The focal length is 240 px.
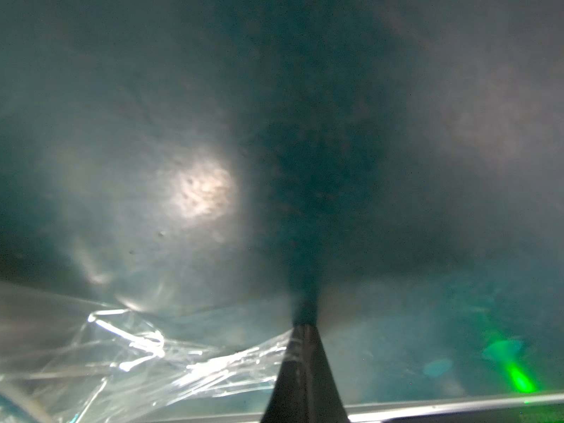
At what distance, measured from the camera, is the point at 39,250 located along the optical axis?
71 millimetres

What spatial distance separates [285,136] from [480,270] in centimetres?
7.6

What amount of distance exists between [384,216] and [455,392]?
0.465ft

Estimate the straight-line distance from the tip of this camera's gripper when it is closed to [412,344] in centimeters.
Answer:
4.9

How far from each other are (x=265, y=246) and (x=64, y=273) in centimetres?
6.4

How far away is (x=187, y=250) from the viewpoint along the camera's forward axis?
7.3 centimetres

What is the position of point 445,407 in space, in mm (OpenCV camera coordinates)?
(104, 116, 146)

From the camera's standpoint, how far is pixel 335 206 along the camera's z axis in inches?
2.45

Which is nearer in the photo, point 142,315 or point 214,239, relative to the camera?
point 214,239

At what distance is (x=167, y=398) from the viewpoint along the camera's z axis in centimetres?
13.3

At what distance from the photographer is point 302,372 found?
0.230 ft

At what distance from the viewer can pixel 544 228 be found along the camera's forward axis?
0.064m

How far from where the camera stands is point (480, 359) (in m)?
0.111

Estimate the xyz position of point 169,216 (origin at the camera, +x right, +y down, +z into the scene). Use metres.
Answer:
(-0.030, 0.001, 0.065)

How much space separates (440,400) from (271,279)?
0.149 meters

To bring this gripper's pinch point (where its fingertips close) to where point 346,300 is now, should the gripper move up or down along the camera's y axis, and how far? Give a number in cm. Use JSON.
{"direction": "up", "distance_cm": 2.0}

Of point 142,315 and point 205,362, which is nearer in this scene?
point 142,315

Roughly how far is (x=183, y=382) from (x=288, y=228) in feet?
0.358

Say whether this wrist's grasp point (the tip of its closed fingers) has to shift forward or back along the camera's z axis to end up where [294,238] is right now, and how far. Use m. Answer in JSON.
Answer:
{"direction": "back", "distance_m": 0.025}

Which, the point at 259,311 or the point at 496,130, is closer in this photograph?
the point at 496,130

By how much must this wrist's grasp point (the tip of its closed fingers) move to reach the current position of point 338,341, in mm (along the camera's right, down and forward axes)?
(15, 2, 7)

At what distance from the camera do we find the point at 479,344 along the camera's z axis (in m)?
0.103

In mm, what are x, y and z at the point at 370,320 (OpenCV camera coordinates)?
(35, 40, 92)

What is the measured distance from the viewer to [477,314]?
8.9cm

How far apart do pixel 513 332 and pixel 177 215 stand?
0.460ft

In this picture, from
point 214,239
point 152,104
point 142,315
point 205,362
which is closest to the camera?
point 152,104

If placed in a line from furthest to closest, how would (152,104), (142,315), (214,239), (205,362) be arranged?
(205,362) → (142,315) → (214,239) → (152,104)
